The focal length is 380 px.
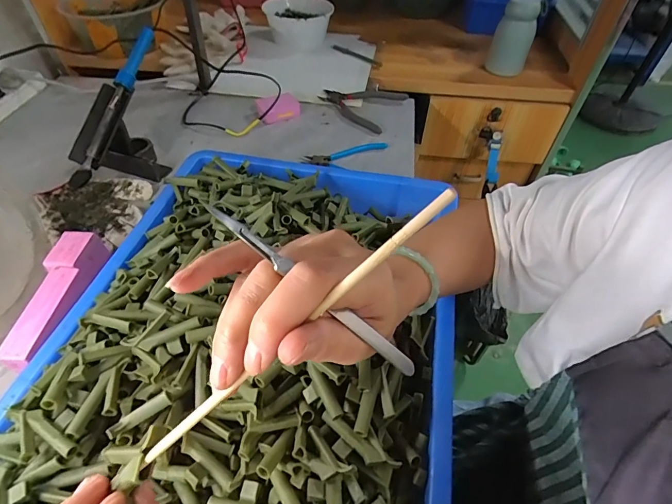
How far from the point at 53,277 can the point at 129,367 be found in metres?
0.178

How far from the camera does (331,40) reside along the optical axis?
3.251 ft

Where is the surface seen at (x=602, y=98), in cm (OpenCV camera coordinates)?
(155.8, -90.1, 224.4)

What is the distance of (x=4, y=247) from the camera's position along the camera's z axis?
1.545ft

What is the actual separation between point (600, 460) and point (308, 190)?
38.5cm

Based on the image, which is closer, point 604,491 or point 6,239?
point 604,491

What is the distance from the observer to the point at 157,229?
0.447 metres

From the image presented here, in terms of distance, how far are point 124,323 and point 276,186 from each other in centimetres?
23.5

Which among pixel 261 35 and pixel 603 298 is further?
pixel 261 35

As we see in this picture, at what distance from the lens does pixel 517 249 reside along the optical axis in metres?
0.337

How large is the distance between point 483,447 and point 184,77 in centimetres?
90.7

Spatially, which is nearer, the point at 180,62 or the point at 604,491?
the point at 604,491

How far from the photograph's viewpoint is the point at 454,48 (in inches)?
41.88

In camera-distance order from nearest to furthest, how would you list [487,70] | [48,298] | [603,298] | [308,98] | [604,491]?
[604,491], [603,298], [48,298], [308,98], [487,70]

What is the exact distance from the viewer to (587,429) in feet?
0.821

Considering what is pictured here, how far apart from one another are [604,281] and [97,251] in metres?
0.514

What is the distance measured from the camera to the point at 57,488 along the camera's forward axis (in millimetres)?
282

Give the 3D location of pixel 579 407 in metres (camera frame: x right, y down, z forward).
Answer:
(0.169, 0.108, 0.265)

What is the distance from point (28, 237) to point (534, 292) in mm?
585

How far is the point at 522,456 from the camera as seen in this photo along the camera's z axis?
0.424 m

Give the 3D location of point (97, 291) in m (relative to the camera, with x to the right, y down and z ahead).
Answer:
(-0.245, 0.041, 0.393)

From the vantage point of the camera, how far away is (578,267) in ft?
0.951

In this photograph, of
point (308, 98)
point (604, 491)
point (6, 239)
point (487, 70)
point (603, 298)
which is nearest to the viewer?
point (604, 491)
